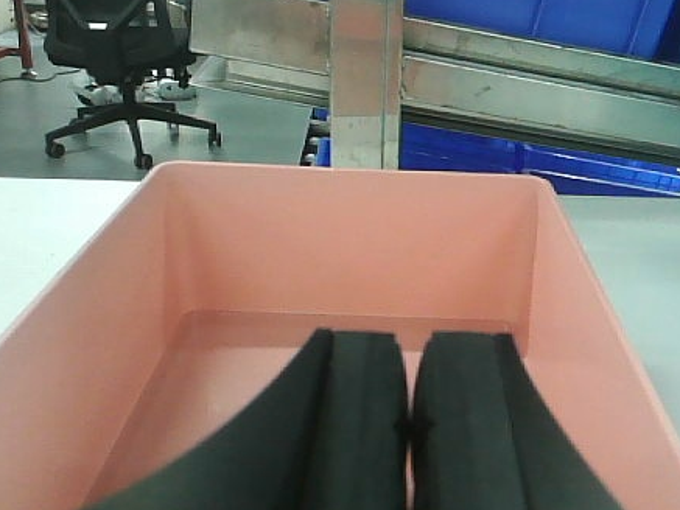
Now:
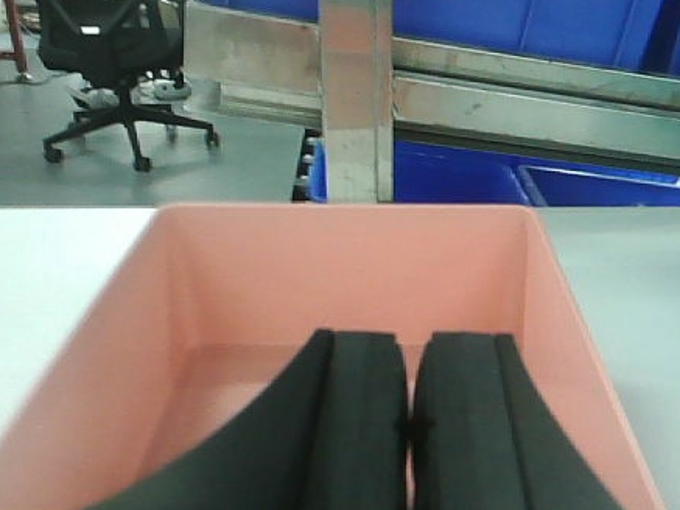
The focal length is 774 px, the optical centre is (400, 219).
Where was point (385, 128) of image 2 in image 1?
[392, 107]
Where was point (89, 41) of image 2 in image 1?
[96, 36]
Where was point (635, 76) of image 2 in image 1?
[649, 65]
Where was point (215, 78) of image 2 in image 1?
[222, 54]
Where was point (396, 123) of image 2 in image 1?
[403, 105]
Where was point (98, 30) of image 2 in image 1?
[105, 26]
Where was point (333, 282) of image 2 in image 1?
[336, 249]
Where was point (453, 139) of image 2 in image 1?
[461, 122]
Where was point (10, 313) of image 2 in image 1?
[1, 275]
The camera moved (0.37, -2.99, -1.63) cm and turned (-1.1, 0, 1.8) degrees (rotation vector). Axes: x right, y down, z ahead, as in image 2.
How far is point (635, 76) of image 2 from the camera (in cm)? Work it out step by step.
Same point in image 1: (649, 65)
Lens distortion: small
Corrected for the turn = (649, 65) rotated by (1.1, 0, -1.8) degrees = (645, 42)
Shift in y = 42 − 76 = -34 px
Pixels from centre = 42 − 219 = -177 px
Depth = (focal length × move down − pixels from centre × move ahead) ÷ shift = (774 × (-2.99) − (-177) × (-1.63)) ÷ (-34) = (-2314.26 − 288.51) ÷ (-34) = -2602.77 ÷ (-34) = 76.6 cm
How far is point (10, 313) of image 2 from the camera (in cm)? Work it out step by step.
Same point in image 1: (1, 275)
Lens distortion: small
Corrected for the turn = (1, 275) rotated by (1.1, 0, -1.8) degrees = (3, 273)
Shift in y = 273 − 313 = -40 px
Pixels from centre = 273 − 219 = 54 px
Depth = (focal length × move down − pixels from centre × move ahead) ÷ shift = (774 × (-2.99) − 54 × (-1.63)) ÷ (-40) = (-2314.26 − (-88.02)) ÷ (-40) = -2226.24 ÷ (-40) = 55.7 cm
